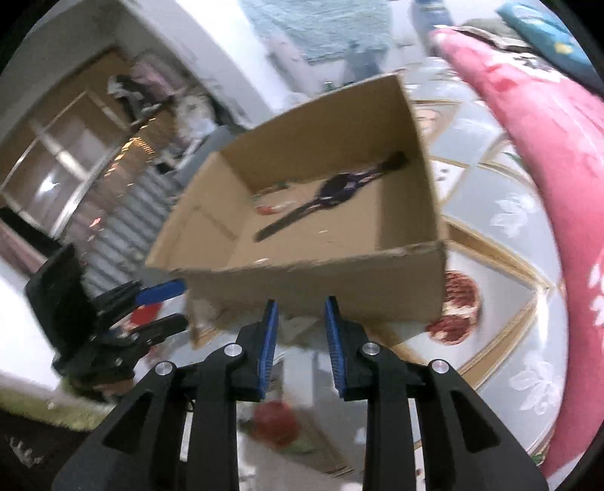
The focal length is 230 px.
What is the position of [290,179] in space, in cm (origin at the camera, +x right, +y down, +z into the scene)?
(-1.4, -11.4, 36.3)

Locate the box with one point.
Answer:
(313,276)

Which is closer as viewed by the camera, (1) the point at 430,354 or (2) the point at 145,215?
(1) the point at 430,354

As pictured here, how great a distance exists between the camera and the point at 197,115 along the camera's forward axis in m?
1.677

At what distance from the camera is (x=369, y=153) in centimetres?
28.2

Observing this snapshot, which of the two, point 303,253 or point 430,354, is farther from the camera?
point 303,253

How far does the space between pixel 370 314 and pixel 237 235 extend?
261 millimetres

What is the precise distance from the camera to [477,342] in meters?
0.122

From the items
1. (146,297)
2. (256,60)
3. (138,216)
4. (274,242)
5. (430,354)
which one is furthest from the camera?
(138,216)

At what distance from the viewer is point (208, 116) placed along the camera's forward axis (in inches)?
67.11

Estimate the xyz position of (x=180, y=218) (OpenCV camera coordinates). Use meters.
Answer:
(-0.165, -0.044, 0.291)

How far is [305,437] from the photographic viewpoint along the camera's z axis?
0.155 m

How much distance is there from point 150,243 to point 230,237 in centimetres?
242.1

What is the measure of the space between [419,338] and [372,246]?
0.103 m

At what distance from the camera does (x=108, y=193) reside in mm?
1813

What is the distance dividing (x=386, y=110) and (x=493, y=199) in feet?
0.502

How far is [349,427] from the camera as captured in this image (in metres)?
0.144

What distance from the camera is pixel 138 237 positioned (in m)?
2.118
